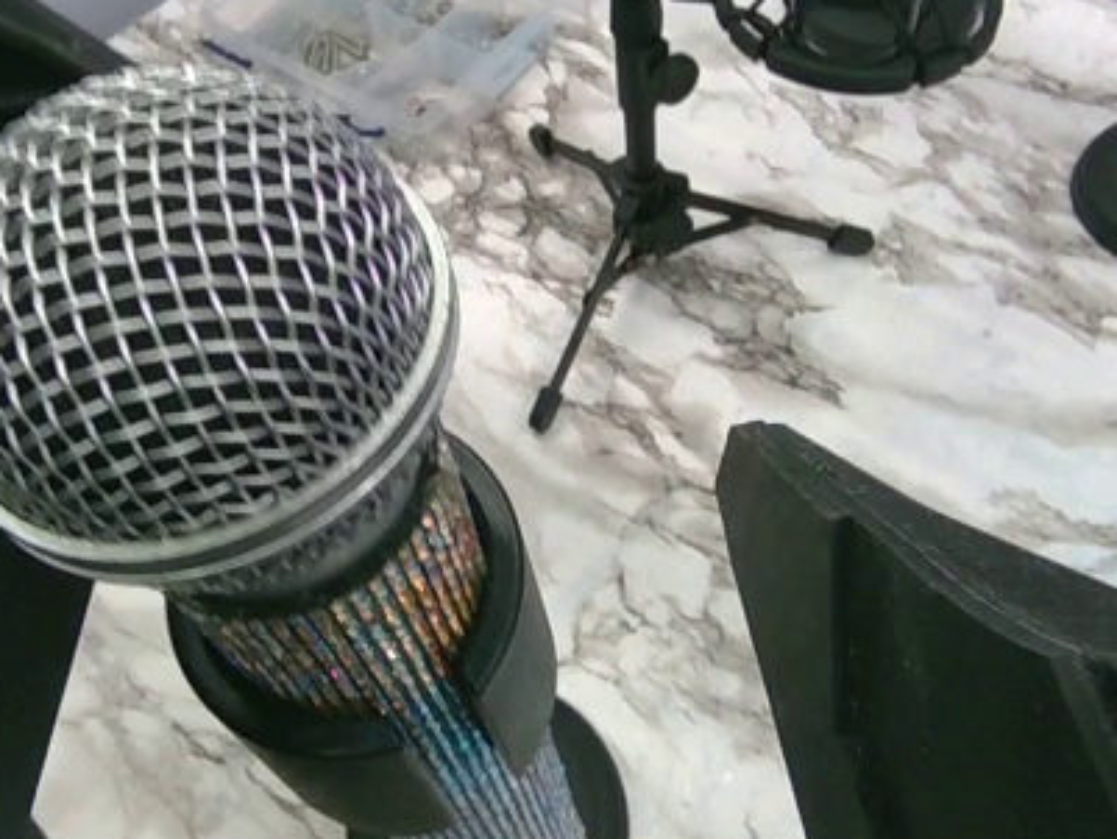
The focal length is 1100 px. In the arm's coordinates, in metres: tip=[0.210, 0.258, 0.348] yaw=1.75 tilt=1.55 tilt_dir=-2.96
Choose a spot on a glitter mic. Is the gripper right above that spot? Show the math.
Glitter mic: pixel (190, 316)
Going straight down, the gripper lands at: (411, 451)
Error right in the picture ≈ -0.009 m
Error up in the picture ≈ -0.019 m (measured in the arm's xy plane; from this camera angle, the point appears above the landing spot)
Picture right, in the arm's axes = (cos(yaw), sin(yaw)) = (cos(1.75), sin(1.75)) = (-0.178, 0.984)
Picture up, in the arm's axes = (-sin(yaw), cos(yaw)) = (-0.984, -0.178)
Move = error right × picture right + error up × picture up = -0.009 × (-0.178, 0.984) + (-0.019) × (-0.984, -0.178) = (0.020, -0.005) m
New position = tip + move = (0.210, 0.258) + (0.020, -0.005) = (0.230, 0.253) m
Length of the move = √(0.020² + (-0.005)²) = 0.021 m
Lined up (within 0.02 m)? 0.021 ≥ 0.02, so no
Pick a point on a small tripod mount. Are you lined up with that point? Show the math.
Small tripod mount: pixel (655, 202)
Going straight down, the gripper lands at: (411, 451)
Error right in the picture ≈ 0.066 m
Error up in the picture ≈ 0.288 m
Picture right, in the arm's axes = (cos(yaw), sin(yaw)) = (cos(1.75), sin(1.75)) = (-0.178, 0.984)
Picture up, in the arm's axes = (-sin(yaw), cos(yaw)) = (-0.984, -0.178)
Move = error right × picture right + error up × picture up = 0.066 × (-0.178, 0.984) + 0.288 × (-0.984, -0.178) = (-0.295, 0.014) m
New position = tip + move = (0.210, 0.258) + (-0.295, 0.014) = (-0.085, 0.272) m
Length of the move = √((-0.295)² + 0.014²) = 0.295 m
Lined up (within 0.02 m)? 0.295 ≥ 0.02, so no
